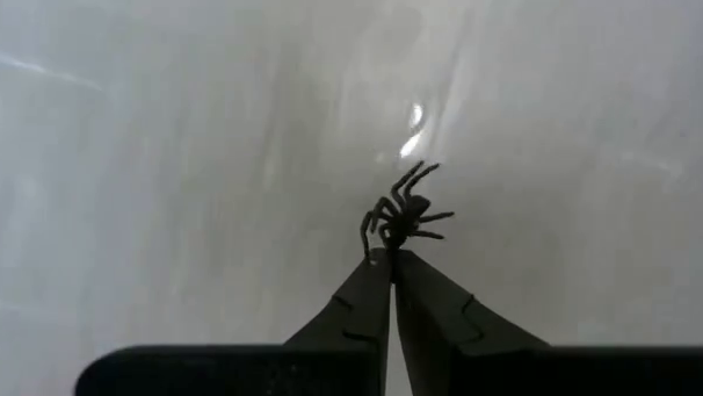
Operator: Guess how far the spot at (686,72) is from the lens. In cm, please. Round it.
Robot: approx. 12 cm
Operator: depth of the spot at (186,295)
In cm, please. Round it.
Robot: approx. 11 cm
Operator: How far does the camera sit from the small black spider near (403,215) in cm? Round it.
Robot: approx. 11 cm
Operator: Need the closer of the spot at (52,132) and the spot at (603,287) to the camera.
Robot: the spot at (52,132)
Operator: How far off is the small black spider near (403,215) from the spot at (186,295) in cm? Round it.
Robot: approx. 7 cm
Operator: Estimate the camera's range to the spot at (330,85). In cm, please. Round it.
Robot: approx. 11 cm
